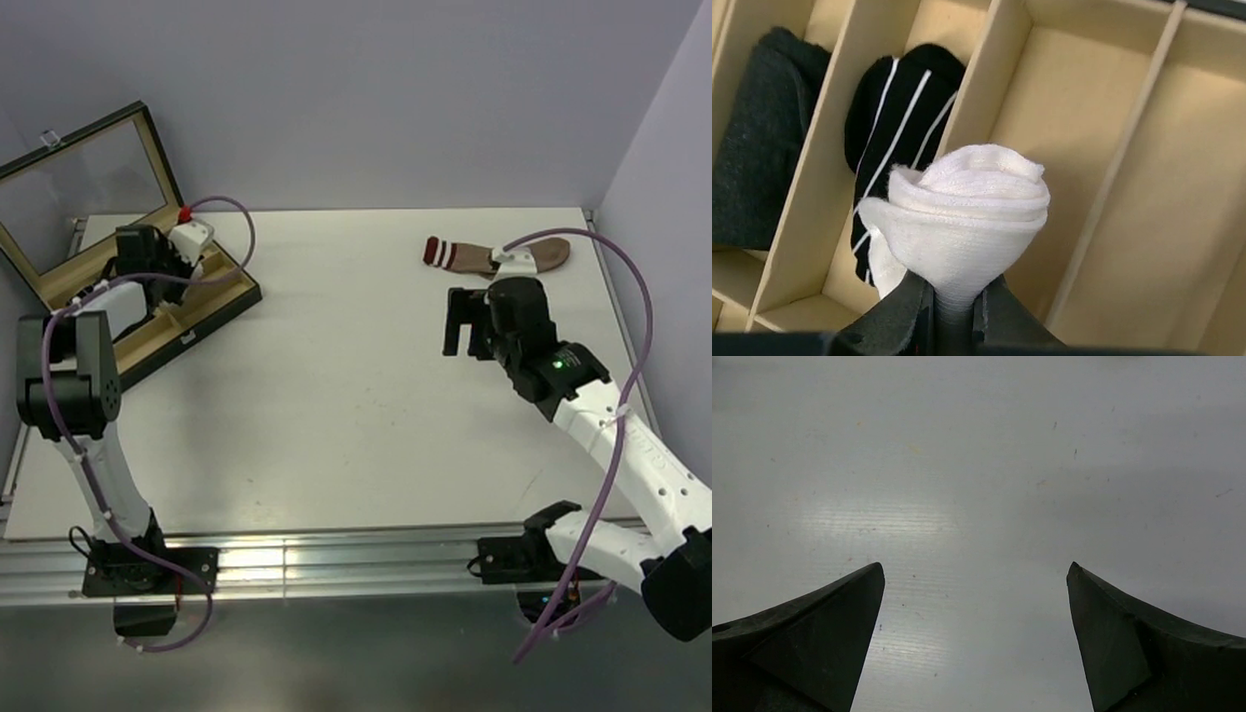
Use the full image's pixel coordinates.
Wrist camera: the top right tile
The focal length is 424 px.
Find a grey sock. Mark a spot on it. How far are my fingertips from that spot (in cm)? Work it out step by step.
Where the fingertips would meet: at (964, 263), depth ≈ 14.9 cm
Grey sock: at (756, 146), depth ≈ 18.2 cm
Ahead = object depth - fingertip depth = 18.2 - 14.9 = 3.3 cm
Right of the fingertips ≈ -9.1 cm
Down from the fingertips ≈ -4.7 cm
Straight-line distance = √(ahead² + right² + down²) = √(3.3² + (-9.1)² + (-4.7)²) = 10.8 cm
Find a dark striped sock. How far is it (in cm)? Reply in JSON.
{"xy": [891, 113], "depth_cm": 16.8}
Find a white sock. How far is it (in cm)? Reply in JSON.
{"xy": [961, 211], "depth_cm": 10.5}
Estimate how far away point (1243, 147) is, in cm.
16.5
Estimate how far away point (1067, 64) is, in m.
0.184
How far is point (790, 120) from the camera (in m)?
0.178
